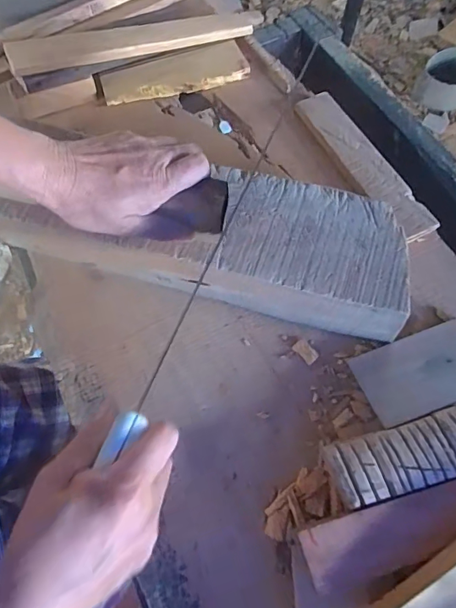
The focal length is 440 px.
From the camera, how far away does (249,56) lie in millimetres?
586

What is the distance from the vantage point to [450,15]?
1.59m

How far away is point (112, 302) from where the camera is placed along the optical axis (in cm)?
44.1

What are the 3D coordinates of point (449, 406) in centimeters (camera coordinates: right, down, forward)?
(18.7, 8.6, 38.7)

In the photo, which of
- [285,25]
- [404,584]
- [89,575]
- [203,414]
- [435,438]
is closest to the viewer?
[89,575]

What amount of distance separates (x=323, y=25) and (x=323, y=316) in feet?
1.56

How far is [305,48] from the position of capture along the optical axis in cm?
63.0

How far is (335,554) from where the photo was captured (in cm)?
33.2

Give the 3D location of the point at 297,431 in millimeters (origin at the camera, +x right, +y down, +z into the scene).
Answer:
(61, 114, 403)

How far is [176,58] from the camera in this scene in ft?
1.84

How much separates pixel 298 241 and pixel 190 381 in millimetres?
164

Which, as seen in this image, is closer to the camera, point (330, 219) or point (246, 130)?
point (330, 219)

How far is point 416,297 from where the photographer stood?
455 millimetres

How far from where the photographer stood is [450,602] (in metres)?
0.32

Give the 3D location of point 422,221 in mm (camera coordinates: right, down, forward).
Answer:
(206, -89, 471)

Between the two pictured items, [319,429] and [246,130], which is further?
[246,130]

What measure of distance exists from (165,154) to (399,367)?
278 millimetres

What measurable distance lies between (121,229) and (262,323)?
180mm

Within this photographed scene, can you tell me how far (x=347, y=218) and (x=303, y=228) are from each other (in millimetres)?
40

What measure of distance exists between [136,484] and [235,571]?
170 mm

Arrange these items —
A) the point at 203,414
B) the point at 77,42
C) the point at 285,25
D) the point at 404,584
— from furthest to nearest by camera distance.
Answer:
the point at 285,25
the point at 77,42
the point at 203,414
the point at 404,584

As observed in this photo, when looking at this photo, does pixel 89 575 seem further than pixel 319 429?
No

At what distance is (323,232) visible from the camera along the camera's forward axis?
1.252 feet
